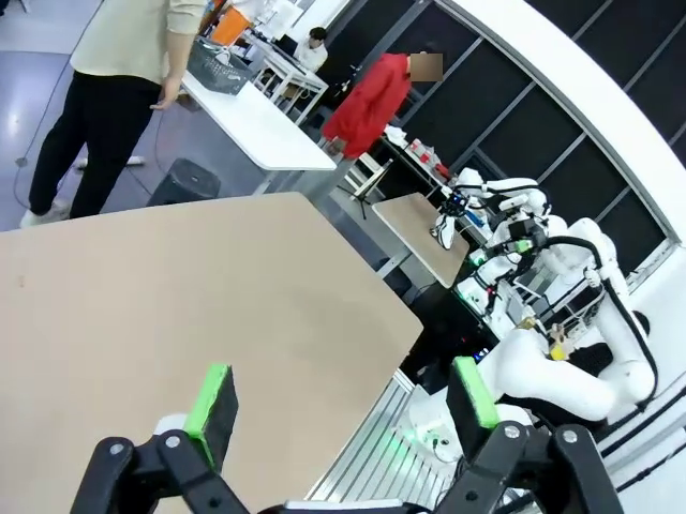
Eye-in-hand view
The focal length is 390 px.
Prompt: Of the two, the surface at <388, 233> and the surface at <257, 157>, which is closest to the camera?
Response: surface at <257, 157>

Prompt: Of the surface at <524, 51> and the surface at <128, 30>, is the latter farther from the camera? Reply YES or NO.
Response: NO

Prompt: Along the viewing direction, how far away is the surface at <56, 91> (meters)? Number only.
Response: 2.08

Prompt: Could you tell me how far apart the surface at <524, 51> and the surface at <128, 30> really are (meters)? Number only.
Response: 4.50

